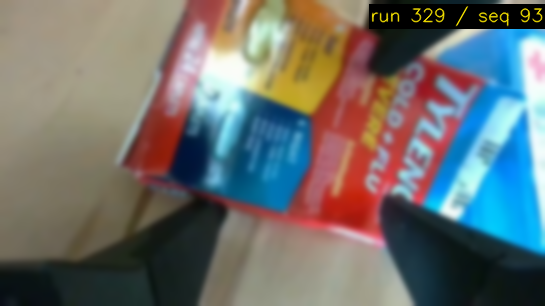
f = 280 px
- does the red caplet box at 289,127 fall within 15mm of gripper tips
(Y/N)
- N.
